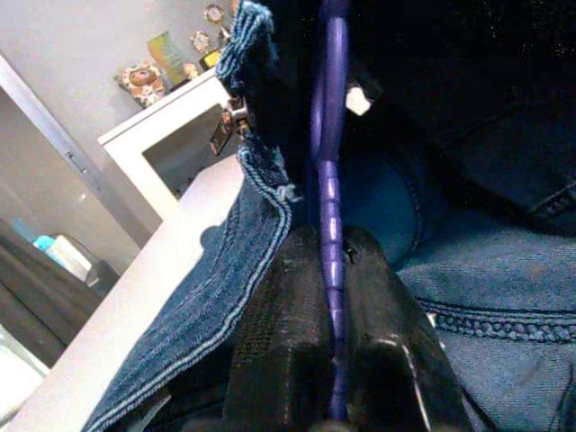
larger camera distance the surface at (22, 264) or the surface at (518, 392): surface at (22, 264)
camera depth of the surface at (28, 84) (inches): 42.6
the surface at (160, 41) or the surface at (321, 109) farther away: surface at (160, 41)
the surface at (201, 33) distance to camera (inches): 44.9
the surface at (166, 93) camera depth (inches): 44.3
